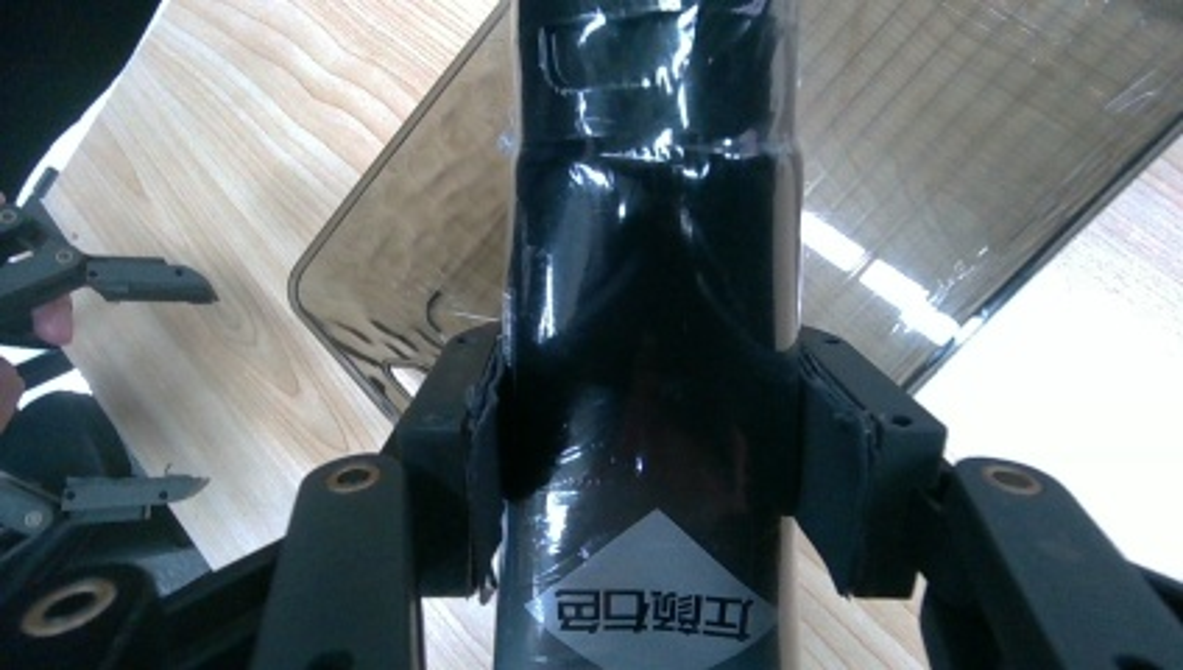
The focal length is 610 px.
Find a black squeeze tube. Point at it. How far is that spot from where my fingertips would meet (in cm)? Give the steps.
Where the fingertips would meet: at (638, 369), depth ≈ 11.2 cm
Black squeeze tube: at (651, 286), depth ≈ 7.6 cm
Ahead = object depth − fingertip depth = 7.6 − 11.2 = -3.6 cm
Right of the fingertips ≈ -0.1 cm
Down from the fingertips ≈ -1.3 cm
Straight-line distance = √(ahead² + right² + down²) = √((-3.6)² + (-0.1)² + (-1.3)²) = 3.8 cm
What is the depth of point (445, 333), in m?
0.261
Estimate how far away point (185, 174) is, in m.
0.320
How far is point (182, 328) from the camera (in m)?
0.314
